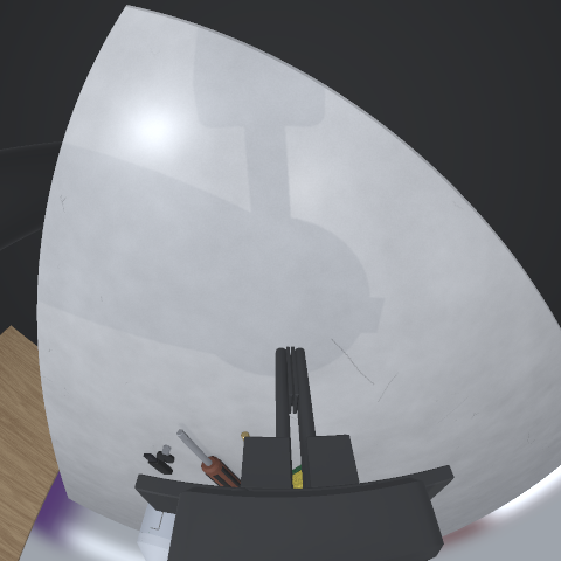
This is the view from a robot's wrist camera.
What's the approach distance from the fingertips to the key?
Options: 3.9 centimetres | 5.5 centimetres

3.9 centimetres

from the fingertips, is the plug under 60 centimetres away
Options: Yes | No

Yes

Tell me how far the end effector's fingertips are from the screwdriver at (x=212, y=464).
Options: 29.1 centimetres | 19.3 centimetres

19.3 centimetres

Estimate the left/right move needed to align the gripper with the key.
Options: 12.9 centimetres left | 12.9 centimetres right

12.9 centimetres left

In the photo, does pixel (x=523, y=321) appear to the left of the hand?
Options: No | Yes

No

What is the separation between the fingertips and pixel (x=417, y=220)?
Options: 10.0 centimetres | 17.9 centimetres

10.0 centimetres

I need to center on pixel (x=297, y=477). Shift left or right?
Options: right | left

right

How much reach is still needed along the approach axis to get level with pixel (x=523, y=321)?
Options: 5.2 centimetres | 2.7 centimetres

2.7 centimetres

